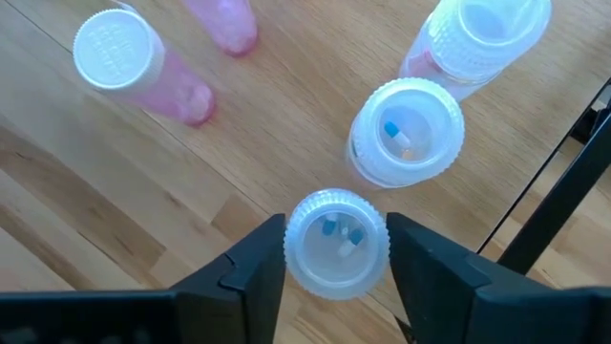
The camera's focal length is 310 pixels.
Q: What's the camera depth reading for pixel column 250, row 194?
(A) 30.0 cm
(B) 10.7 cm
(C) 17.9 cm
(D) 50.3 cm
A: A
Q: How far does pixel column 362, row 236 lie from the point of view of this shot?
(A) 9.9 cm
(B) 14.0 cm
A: A
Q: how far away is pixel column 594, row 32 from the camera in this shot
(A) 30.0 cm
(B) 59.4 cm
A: A
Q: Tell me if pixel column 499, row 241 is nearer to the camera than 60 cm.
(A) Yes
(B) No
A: A
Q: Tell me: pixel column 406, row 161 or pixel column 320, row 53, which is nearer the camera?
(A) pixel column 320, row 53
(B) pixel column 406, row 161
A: B
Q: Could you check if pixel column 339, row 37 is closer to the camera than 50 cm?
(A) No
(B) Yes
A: B
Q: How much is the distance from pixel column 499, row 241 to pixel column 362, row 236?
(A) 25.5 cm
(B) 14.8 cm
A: A
